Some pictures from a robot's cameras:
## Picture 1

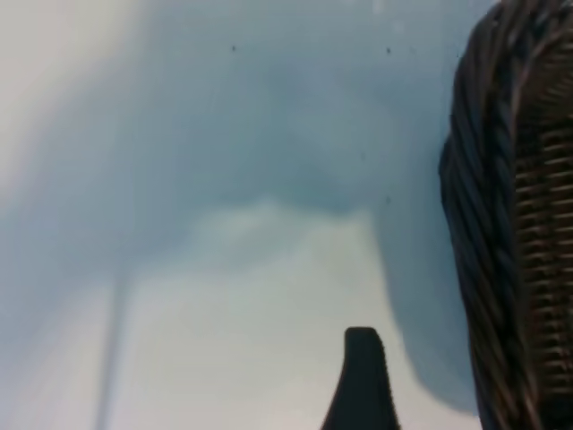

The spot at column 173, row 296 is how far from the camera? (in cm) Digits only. 23
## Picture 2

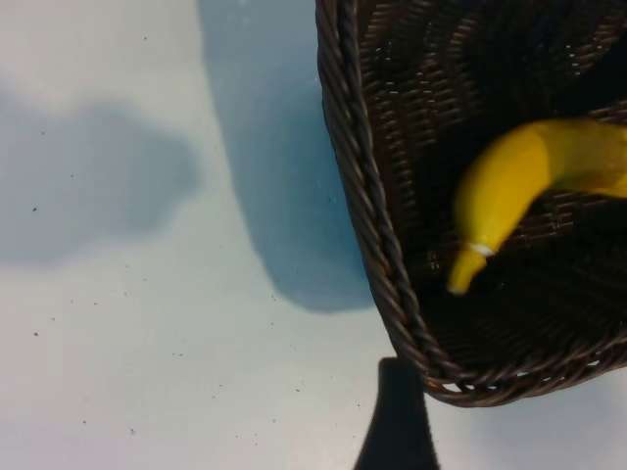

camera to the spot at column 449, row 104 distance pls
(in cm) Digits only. 34
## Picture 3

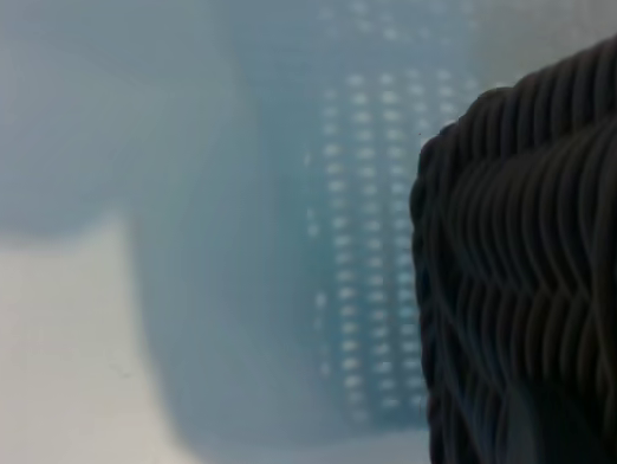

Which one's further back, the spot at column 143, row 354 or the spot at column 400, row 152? spot at column 400, row 152
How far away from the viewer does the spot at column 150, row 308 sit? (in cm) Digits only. 21
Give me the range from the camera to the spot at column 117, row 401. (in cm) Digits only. 20
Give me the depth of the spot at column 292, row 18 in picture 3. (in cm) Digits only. 22
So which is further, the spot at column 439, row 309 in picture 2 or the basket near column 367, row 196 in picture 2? spot at column 439, row 309 in picture 2
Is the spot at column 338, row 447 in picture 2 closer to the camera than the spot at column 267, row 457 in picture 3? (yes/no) no
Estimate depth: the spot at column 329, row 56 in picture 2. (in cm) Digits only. 22
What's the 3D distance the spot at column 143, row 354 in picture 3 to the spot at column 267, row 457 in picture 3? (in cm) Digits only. 6
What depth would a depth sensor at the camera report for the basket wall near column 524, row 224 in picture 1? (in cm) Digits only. 25
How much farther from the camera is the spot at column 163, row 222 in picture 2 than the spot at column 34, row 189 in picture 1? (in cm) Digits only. 8
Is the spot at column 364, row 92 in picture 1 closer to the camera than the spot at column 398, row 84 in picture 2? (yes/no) yes
